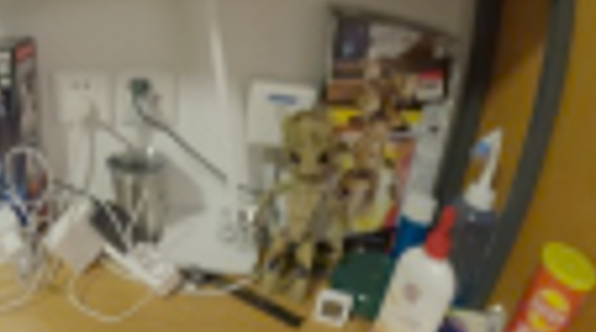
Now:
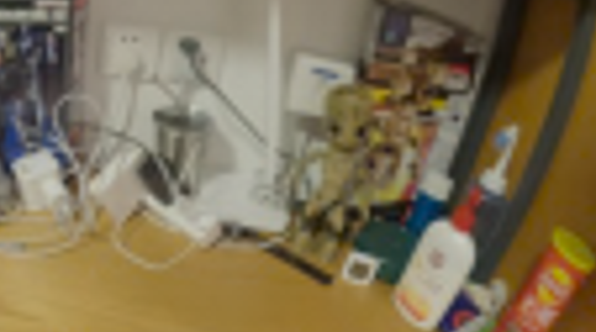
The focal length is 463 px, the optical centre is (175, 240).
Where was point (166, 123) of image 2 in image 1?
[120, 169]
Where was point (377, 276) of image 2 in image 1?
[351, 314]
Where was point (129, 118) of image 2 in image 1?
[90, 166]
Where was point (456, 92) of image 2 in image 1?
[431, 101]
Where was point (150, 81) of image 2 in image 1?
[103, 127]
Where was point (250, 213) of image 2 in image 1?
[214, 256]
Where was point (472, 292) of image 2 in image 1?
[464, 321]
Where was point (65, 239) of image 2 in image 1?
[21, 294]
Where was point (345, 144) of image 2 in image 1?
[308, 174]
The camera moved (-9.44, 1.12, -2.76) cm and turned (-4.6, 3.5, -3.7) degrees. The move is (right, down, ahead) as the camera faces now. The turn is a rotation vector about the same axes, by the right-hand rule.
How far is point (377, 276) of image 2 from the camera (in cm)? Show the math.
Match in image 1: (351, 314)
Lens distortion: too large to triangulate
Depth by eye ~ 62.0 cm
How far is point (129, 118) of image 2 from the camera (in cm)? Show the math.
Match in image 1: (90, 166)
Lens distortion: small
With the camera's turn undone = (90, 166) rotated by (4.6, -3.5, 3.7) degrees = (65, 120)
Disparity in x = 65 - 129 = -64 px
Pixels from centre = 65 - 175 = -110 px
Depth = (focal length * move right - pixels from centre * move ahead) / disparity = (463 * (-9.44) - (-110) * (-2.76)) / (-64) = (-4370.72 - 303.6) / (-64) = -4674.32 / (-64) = 73.0 cm
